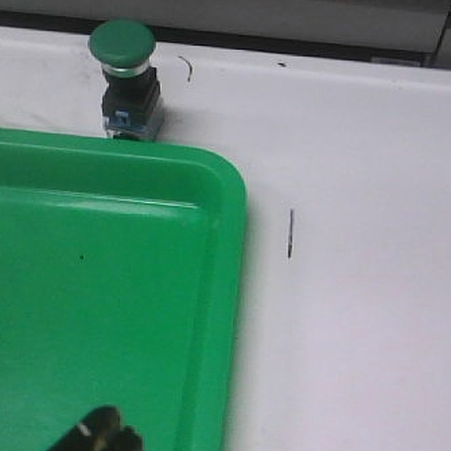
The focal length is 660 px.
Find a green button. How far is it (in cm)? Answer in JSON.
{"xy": [120, 43], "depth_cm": 38.6}
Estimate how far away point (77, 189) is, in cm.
41.3
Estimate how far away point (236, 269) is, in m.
0.367
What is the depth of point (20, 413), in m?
0.337
